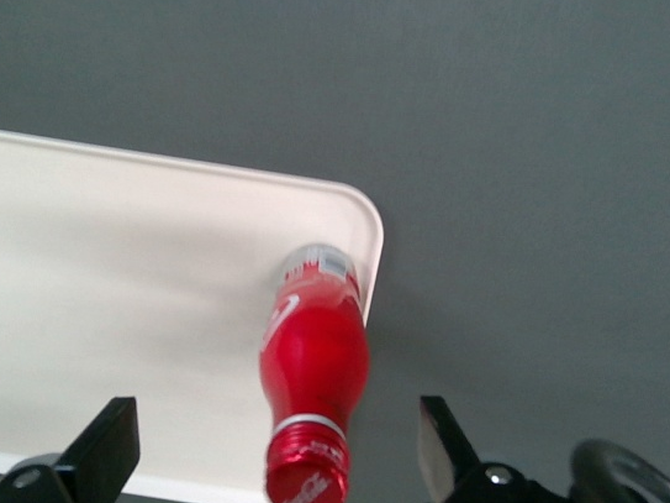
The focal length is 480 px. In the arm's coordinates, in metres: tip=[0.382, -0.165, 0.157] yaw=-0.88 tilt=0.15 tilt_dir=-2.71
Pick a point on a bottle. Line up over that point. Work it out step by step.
Bottle: pixel (312, 371)
Going straight down, the gripper lands at: (288, 315)
Error right in the image ~ 0.012 m
Error up in the image ~ -0.010 m
Image right, in the arm's axes = (cos(yaw), sin(yaw)) = (cos(-0.88), sin(-0.88)) = (0.637, -0.771)
Image up, in the arm's axes = (-sin(yaw), cos(yaw)) = (0.771, 0.637)
Move = error right * image right + error up * image up = 0.012 * (0.637, -0.771) + (-0.010) * (0.771, 0.637) = (0.000, -0.016) m
Goal = tip + move = (0.382, -0.165) + (0.000, -0.016) = (0.382, -0.181) m
Length of the move = sqrt(0.000**2 + (-0.016)**2) = 0.016 m
Already lined up (within 0.02 m)? 0.016 < 0.02, so yes
